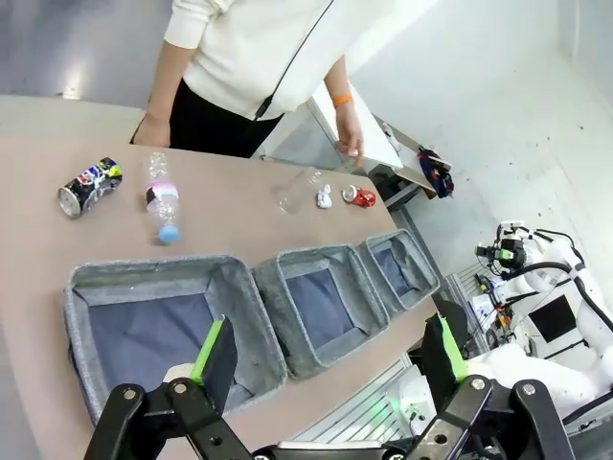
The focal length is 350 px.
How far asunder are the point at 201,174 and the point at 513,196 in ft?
10.989

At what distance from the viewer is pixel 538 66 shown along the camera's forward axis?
2785 mm

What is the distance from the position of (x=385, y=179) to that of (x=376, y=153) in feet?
7.145

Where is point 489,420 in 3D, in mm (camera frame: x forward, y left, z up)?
(91, -58, -60)

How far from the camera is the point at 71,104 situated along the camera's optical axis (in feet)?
4.908

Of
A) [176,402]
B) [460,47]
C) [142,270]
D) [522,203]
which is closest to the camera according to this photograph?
[176,402]

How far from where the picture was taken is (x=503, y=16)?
2.174 metres

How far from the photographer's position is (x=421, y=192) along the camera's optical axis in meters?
3.797

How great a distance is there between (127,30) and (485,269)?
9.690 feet

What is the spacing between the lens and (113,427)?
75 millimetres

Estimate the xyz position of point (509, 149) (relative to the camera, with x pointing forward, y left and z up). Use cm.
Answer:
(311.5, -204.8, 88.5)

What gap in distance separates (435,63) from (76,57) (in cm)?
265.9

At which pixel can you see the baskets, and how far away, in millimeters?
[173, 327], 485 millimeters

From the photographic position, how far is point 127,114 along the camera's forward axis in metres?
1.779

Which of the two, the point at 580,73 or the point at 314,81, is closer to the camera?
the point at 314,81

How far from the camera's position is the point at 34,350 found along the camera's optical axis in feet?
1.051

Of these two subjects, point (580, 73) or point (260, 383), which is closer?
point (260, 383)

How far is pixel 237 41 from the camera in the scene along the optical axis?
647 mm
